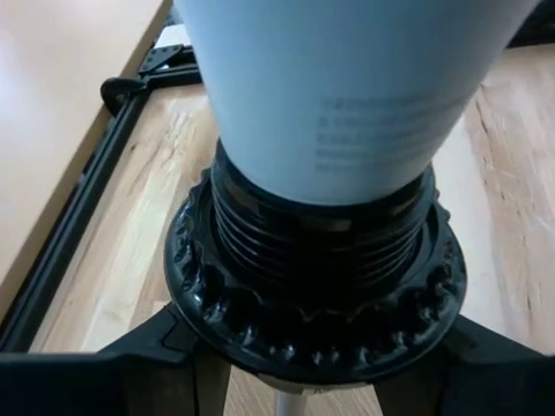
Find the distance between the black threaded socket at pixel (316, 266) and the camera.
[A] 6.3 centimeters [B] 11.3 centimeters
[A]
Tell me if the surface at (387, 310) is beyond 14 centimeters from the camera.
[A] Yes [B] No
[B]
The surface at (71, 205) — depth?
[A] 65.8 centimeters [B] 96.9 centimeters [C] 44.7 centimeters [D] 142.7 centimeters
[C]
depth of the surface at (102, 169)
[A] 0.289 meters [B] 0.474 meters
[B]
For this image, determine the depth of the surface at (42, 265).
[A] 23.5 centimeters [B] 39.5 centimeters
[B]
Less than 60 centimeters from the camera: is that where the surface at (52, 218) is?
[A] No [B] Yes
[B]
